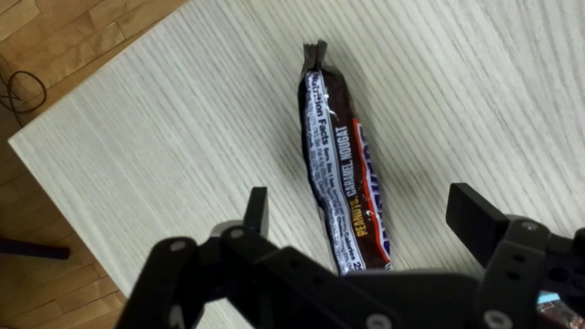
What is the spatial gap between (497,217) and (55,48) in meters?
1.172

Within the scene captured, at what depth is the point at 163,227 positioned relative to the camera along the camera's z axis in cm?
20.4

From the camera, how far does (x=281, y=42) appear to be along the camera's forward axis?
17.2 centimetres

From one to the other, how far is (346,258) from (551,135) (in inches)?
4.72

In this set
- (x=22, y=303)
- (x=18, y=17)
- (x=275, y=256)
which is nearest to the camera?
(x=275, y=256)

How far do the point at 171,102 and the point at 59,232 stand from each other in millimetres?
1181

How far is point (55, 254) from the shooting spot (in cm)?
107.5

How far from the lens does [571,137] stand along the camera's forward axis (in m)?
0.166

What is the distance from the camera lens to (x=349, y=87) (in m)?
0.173

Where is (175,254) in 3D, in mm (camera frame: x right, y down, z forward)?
(-36, 28, 101)

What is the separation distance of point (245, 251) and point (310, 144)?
0.067 m

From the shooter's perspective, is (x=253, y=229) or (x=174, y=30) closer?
(x=253, y=229)

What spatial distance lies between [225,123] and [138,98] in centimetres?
5.2

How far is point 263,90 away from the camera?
17.8cm

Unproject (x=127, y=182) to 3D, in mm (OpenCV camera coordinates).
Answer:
(-100, 13, 200)

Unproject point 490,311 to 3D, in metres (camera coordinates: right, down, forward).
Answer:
(0.041, 0.032, 0.070)

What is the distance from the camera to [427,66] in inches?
6.56

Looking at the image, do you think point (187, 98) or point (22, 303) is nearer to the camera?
point (187, 98)

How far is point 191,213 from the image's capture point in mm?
199

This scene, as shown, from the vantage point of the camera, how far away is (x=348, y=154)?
15.7 centimetres

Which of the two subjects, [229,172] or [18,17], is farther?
[18,17]

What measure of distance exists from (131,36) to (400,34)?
94.7 centimetres

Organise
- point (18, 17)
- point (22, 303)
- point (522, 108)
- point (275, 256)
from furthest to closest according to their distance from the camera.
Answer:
point (22, 303)
point (18, 17)
point (522, 108)
point (275, 256)
